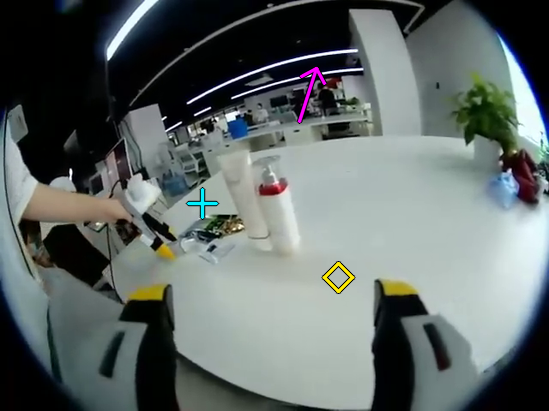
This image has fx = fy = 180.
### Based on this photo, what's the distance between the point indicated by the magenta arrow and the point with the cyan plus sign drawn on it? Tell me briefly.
232.5 in or so.

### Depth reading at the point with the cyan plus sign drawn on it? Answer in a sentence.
I'd say 25.0 in.

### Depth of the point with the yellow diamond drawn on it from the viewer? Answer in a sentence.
The depth is 9.1 in.

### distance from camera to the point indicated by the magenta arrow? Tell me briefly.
Close to 171.8 in.

